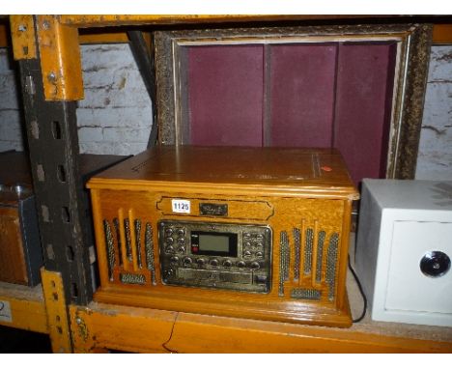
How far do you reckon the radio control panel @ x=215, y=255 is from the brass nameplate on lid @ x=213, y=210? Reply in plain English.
A string stretched from the radio control panel @ x=215, y=255 to the brass nameplate on lid @ x=213, y=210 would measure 0.086 m.

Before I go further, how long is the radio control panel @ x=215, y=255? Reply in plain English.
Based on the photo, the length of the radio control panel @ x=215, y=255 is estimated at 0.200 m.

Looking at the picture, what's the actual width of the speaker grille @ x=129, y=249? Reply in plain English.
The real width of the speaker grille @ x=129, y=249 is roughly 0.089 m.

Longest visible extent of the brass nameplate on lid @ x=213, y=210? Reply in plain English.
Taking its longest dimension, the brass nameplate on lid @ x=213, y=210 measures about 0.049 m.

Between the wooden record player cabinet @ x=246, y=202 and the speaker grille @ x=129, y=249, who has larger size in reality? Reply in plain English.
Comparing the wooden record player cabinet @ x=246, y=202 with the speaker grille @ x=129, y=249 by longest dimension, the larger is the wooden record player cabinet.

